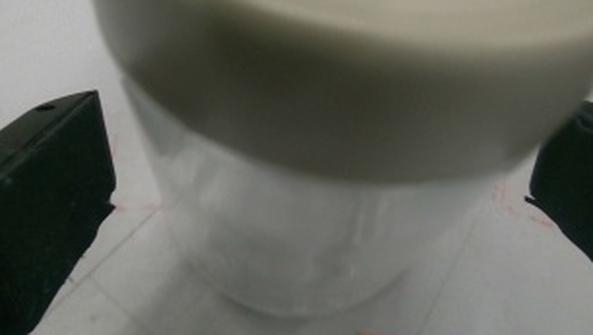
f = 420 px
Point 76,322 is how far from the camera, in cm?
12.3 cm

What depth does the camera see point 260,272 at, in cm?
13.5 cm

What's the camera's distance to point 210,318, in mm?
128 mm

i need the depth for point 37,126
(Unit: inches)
2.7 in

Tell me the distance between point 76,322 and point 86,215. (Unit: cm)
6.3 cm

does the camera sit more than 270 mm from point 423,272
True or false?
False

